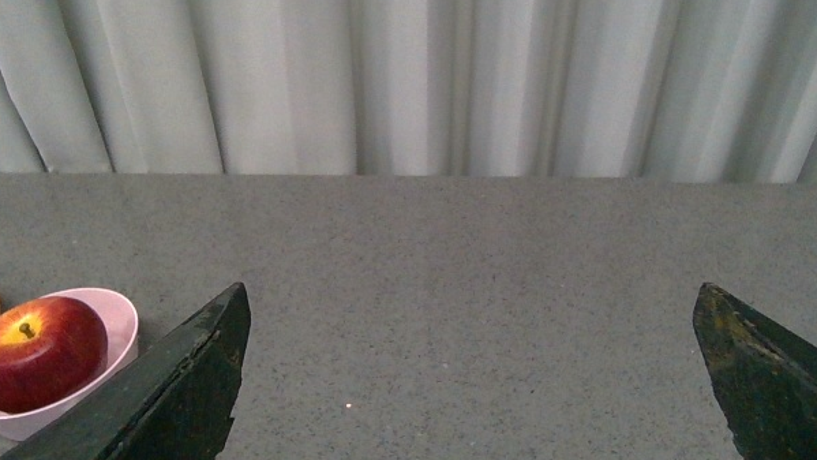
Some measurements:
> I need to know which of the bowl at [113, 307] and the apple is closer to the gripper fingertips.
the apple
